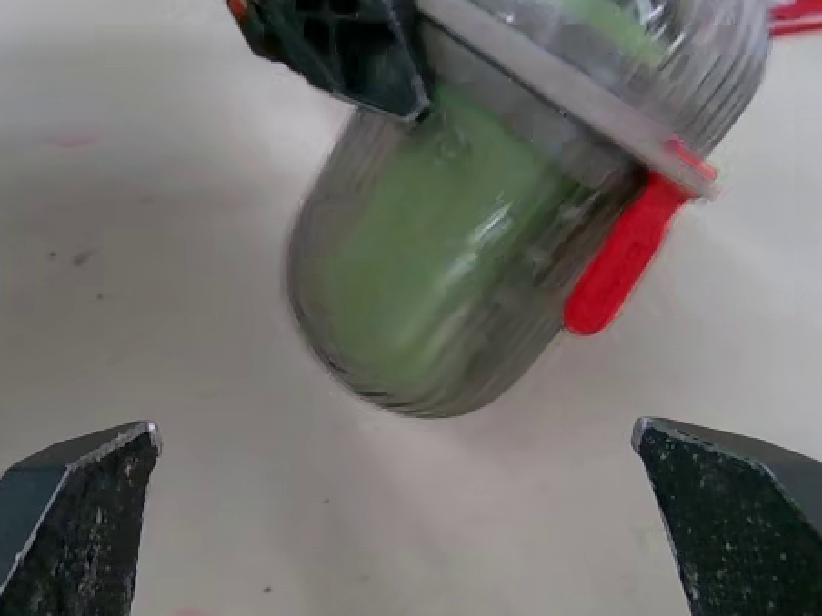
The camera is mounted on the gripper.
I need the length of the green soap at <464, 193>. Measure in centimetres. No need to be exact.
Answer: 6 centimeters
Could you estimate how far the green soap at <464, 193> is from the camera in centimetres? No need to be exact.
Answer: 13 centimeters
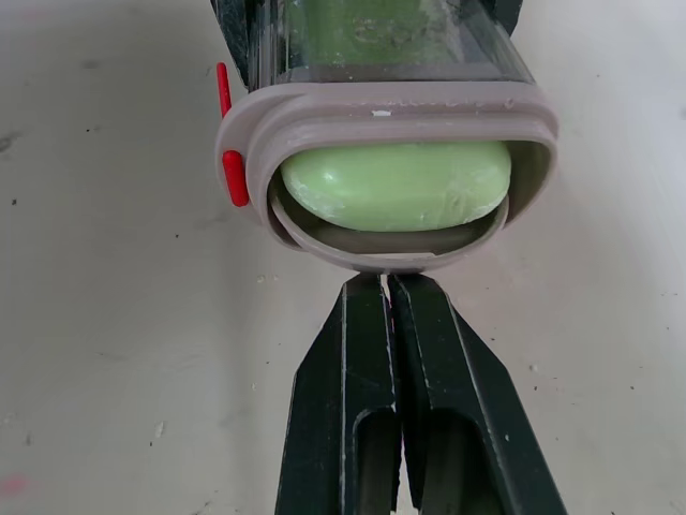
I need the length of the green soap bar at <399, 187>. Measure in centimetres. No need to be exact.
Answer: 4 centimeters
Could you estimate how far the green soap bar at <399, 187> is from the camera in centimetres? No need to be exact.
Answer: 7 centimeters
